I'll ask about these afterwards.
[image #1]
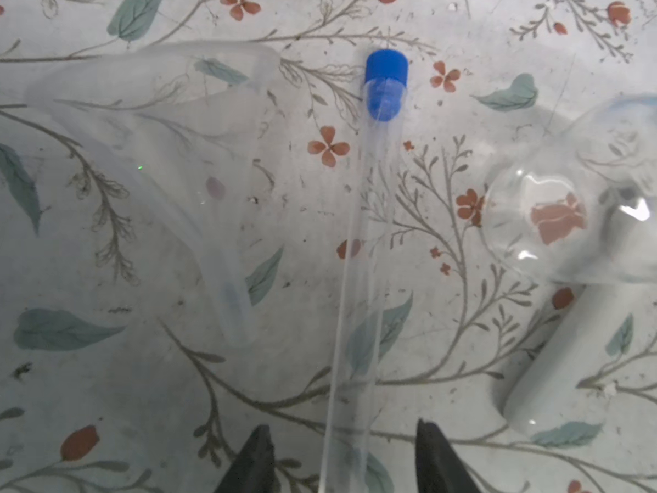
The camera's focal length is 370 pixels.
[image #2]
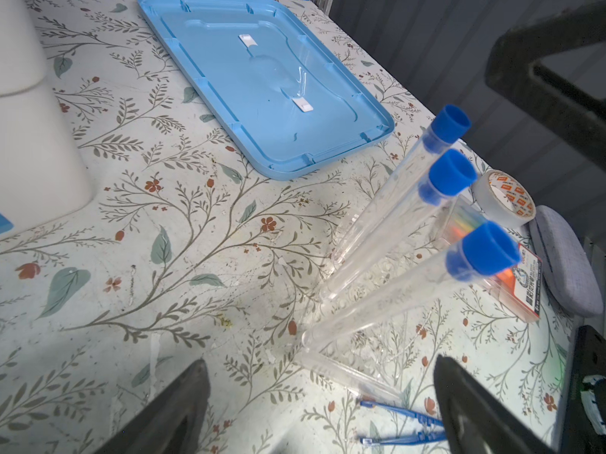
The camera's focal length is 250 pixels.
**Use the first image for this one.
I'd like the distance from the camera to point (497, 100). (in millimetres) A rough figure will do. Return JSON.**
{"answer_mm": 144}

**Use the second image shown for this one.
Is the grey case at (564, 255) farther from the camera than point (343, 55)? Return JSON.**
{"answer": false}

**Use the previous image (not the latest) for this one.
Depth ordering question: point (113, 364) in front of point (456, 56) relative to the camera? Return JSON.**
{"answer": true}

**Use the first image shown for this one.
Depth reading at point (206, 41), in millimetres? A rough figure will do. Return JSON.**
{"answer_mm": 137}

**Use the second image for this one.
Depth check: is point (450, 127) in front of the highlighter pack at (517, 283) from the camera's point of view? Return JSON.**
{"answer": true}

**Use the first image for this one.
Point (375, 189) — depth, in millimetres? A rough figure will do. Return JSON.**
{"answer_mm": 135}

